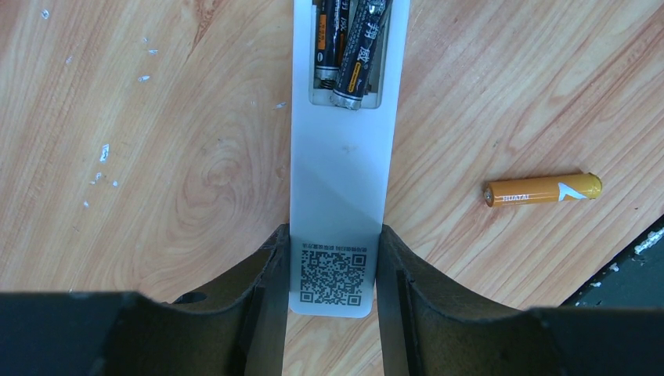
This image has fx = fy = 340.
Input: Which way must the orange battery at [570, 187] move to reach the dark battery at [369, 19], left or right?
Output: left
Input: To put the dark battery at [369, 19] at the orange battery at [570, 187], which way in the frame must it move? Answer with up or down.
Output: down
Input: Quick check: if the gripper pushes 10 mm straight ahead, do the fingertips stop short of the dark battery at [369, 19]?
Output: yes
